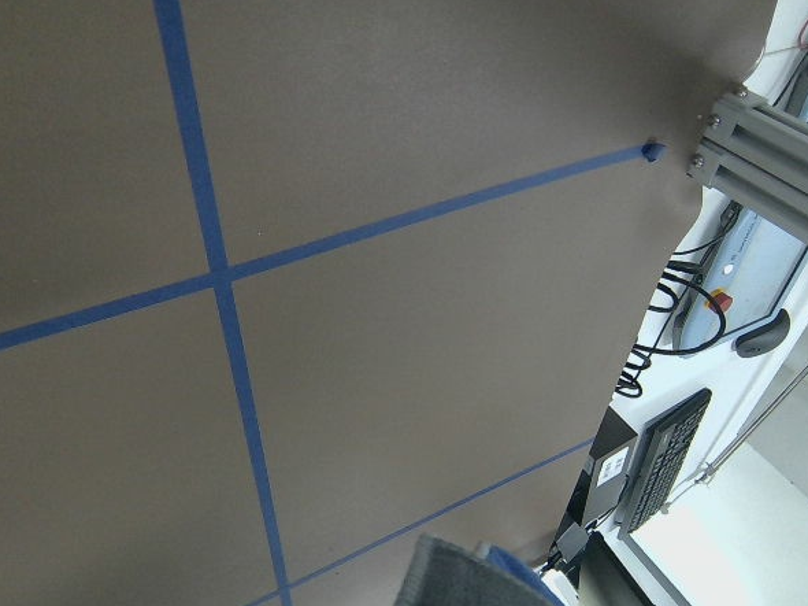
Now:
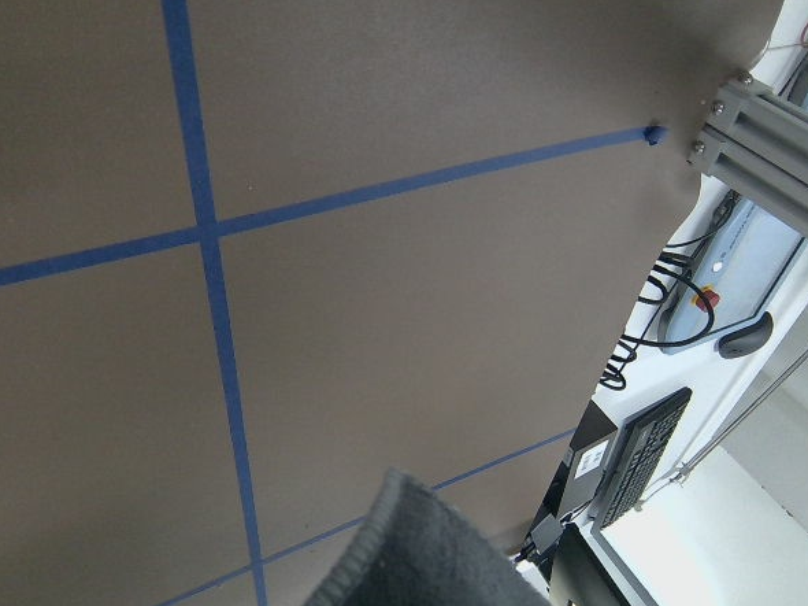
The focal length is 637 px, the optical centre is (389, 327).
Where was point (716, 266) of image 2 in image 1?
[727, 269]
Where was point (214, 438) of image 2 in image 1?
[236, 470]
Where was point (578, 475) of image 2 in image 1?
[600, 482]
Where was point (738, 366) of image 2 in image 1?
[758, 364]
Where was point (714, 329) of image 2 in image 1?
[729, 330]
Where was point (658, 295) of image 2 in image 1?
[668, 303]
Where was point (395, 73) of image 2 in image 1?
[393, 115]
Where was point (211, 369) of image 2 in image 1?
[230, 405]
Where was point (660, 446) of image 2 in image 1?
[683, 448]
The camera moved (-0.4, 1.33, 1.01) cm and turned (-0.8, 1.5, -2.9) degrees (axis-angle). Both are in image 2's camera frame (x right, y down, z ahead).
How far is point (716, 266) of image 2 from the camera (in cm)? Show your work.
Match in image 1: (727, 269)
Lens distortion: small
With the camera's turn undone = (727, 269) rotated by (0.8, -1.5, 2.9) degrees = (709, 277)
Disparity in y = 277 - 266 = 11 px
Pixels from centre = 277 - 327 = -50 px
Depth = (focal length * move down - pixels from centre * move ahead) / disparity = (637 * 1.33 - (-50) * 1.01) / 11 = (847.21 - (-50.5)) / 11 = 897.71 / 11 = 81.6 cm
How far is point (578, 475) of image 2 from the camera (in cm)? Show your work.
Match in image 1: (600, 482)
Lens distortion: small
With the camera's turn undone = (600, 482) rotated by (0.8, -1.5, 2.9) degrees = (573, 481)
Disparity in y = 481 - 475 = 6 px, too small to triangulate
Estimated depth ≈ 99.6 cm
